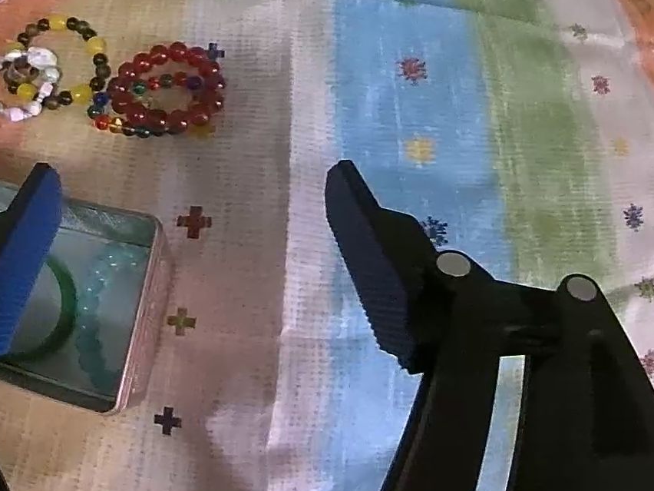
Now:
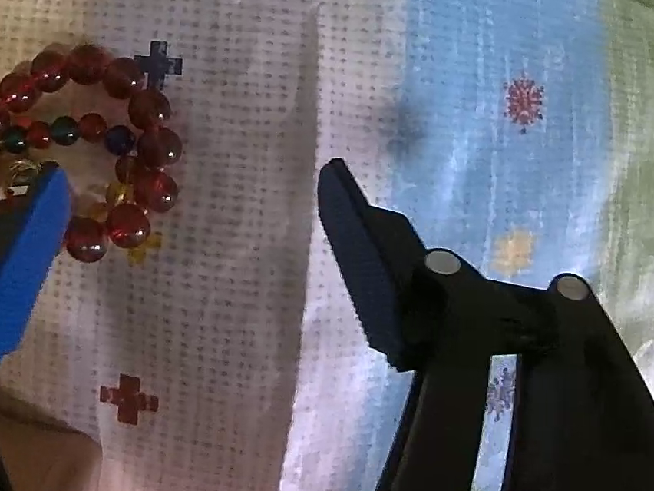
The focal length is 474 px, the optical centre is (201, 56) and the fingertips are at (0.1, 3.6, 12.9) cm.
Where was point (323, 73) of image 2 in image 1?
[293, 54]
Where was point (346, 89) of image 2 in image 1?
[305, 61]
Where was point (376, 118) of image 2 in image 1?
[322, 75]
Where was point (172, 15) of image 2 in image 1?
[219, 31]
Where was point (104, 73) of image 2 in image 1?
[185, 54]
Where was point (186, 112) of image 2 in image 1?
[226, 73]
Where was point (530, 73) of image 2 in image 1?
[415, 54]
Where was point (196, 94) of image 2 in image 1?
[231, 65]
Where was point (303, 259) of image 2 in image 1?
[287, 133]
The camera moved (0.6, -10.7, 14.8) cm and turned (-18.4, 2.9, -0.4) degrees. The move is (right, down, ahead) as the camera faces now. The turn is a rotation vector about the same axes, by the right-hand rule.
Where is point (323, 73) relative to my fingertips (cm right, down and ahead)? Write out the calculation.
Match in image 1: (293, 54)
Lens distortion: small
Without the rotation = (293, 54) rotated by (18.4, -2.9, 0.4) degrees = (273, -103)
Disparity in y = -103 - 73 = -176 px
Pixels from centre = -103 - 56 = -159 px
Depth = (focal length · move down - pixels from centre · move ahead) / disparity = (474 · (-10.7) - (-159) · 14.8) / (-176) = (-5071.8 - (-2353.2)) / (-176) = -2718.6 / (-176) = 15.4 cm
Right of the camera = (x - centre x) · depth / focal length = (323 - 201) · 15.4 / 474 = 4.0 cm
Down from the camera = (y - centre y) · depth / focal length = (73 - 56) · 15.4 / 474 = 0.6 cm
Offset = (right, down, depth) - fingertips = (4.0, 0.6, 15.4) - (0.1, 3.6, 12.9) = (3.9, -3.0, 2.5) cm
Would closing now pinch that exact spot? no
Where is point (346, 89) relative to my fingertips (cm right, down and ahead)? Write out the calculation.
Match in image 1: (305, 61)
Lens distortion: small
Without the rotation = (305, 61) rotated by (18.4, -2.9, 0.4) degrees = (285, -95)
Disparity in y = -95 - 89 = -184 px
Pixels from centre = -95 - 56 = -151 px
Depth = (focal length · move down - pixels from centre · move ahead) / disparity = (474 · (-10.7) - (-151) · 14.8) / (-184) = (-5071.8 - (-2234.8)) / (-184) = -2837 / (-184) = 15.4 cm
Right of the camera ≈ 4.9 cm
Down from the camera ≈ 1.1 cm
Offset = (right, down, depth) - fingertips = (4.9, 1.1, 15.4) - (0.1, 3.6, 12.9) = (4.8, -2.5, 2.5) cm
Would closing now pinch that exact spot? no
